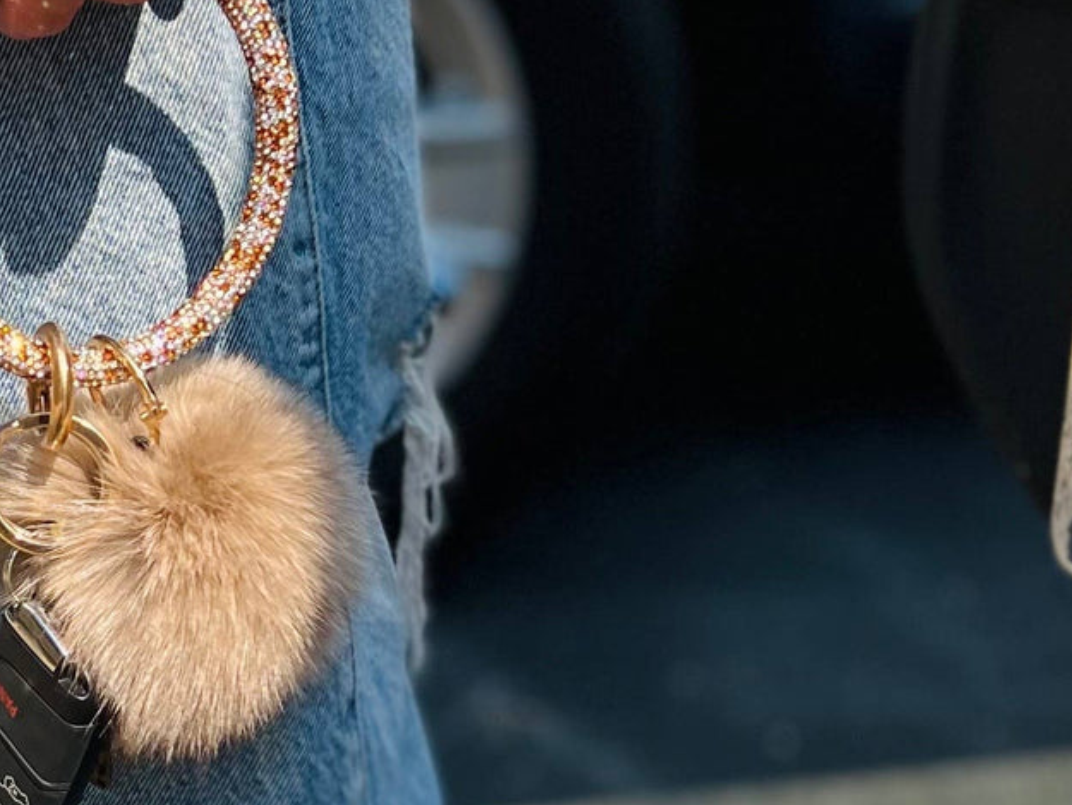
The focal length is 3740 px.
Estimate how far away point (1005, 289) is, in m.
0.90
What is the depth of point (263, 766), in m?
0.83
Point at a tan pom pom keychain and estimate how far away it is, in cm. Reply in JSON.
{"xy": [136, 481], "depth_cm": 78.5}
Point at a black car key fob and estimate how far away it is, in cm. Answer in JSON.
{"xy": [24, 742], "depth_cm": 79.8}
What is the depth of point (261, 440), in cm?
79.4
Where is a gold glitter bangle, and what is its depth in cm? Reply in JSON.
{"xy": [237, 249], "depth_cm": 79.3}
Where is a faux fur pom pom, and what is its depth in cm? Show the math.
Location: (198, 556)
Edge pixels: (158, 759), (232, 357)
Apparent size = √((232 − 158)² + (759 − 357)²) = 409 px
Actual size ≈ 8.6 cm
Depth = focal length × actual size ÷ apparent size = 3740 × 8.6 ÷ 409 = 78.6 cm
